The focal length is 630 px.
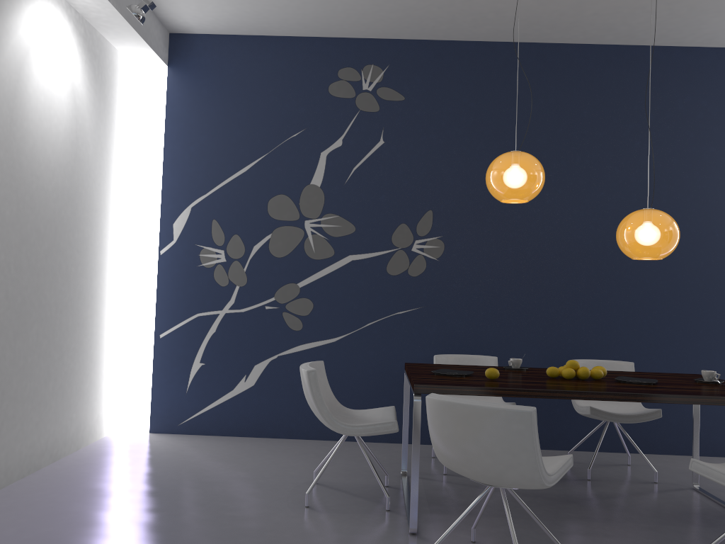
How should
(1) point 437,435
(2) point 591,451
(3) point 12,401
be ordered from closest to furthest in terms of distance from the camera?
(1) point 437,435 < (3) point 12,401 < (2) point 591,451

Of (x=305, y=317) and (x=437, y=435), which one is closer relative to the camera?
(x=437, y=435)

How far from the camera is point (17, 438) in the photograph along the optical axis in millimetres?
3925

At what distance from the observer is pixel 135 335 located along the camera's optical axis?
18.8ft

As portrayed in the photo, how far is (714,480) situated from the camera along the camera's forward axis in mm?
2878

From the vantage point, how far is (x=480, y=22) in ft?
16.8

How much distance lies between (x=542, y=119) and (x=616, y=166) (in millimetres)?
747

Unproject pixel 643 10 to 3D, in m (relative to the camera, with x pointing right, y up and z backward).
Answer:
(2.15, 2.00, -4.81)

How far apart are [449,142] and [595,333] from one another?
2.05 m

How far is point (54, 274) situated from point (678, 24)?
5.10m

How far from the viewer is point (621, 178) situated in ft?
17.7

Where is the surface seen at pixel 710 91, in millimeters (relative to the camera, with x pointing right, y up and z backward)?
(2999, 1559, -5410)

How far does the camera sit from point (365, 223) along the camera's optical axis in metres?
5.43

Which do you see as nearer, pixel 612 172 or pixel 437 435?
pixel 437 435

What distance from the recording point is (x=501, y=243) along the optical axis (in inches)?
212

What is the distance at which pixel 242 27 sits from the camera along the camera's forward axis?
537 centimetres

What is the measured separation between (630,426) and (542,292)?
1347 millimetres

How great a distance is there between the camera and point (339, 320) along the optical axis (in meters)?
5.40

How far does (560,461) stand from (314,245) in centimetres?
307

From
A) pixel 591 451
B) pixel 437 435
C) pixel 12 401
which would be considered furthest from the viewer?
pixel 591 451

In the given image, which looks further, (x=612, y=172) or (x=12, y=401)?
(x=612, y=172)

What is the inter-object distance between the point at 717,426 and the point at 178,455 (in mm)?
4403

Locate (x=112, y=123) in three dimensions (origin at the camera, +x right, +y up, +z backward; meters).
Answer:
(-2.05, 1.22, -5.15)
